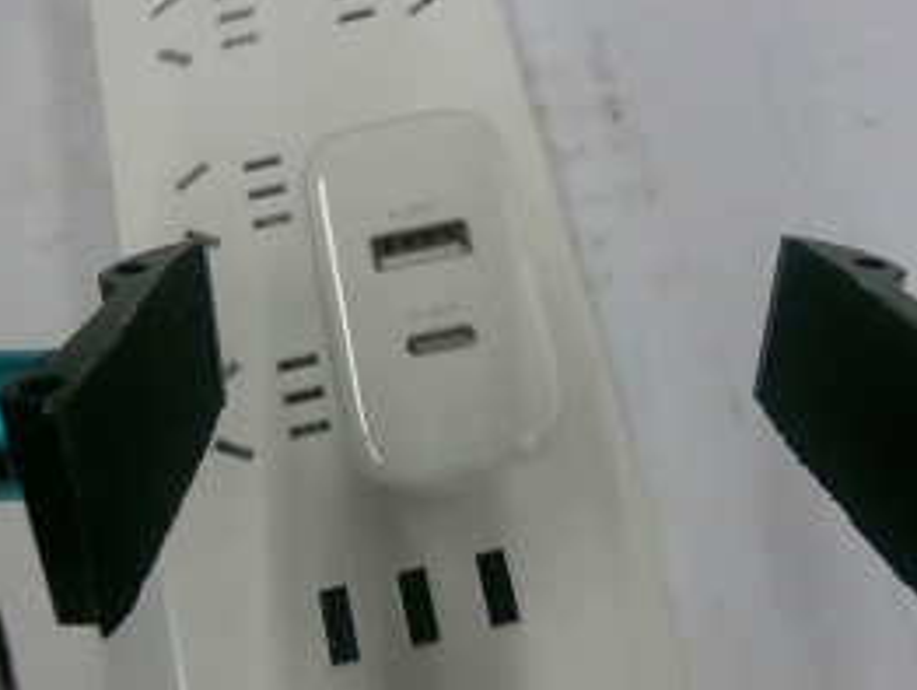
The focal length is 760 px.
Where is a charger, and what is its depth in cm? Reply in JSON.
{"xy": [495, 278], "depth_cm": 14.5}
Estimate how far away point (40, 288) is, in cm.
17.9
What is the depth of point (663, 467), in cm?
16.4
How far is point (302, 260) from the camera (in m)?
0.15
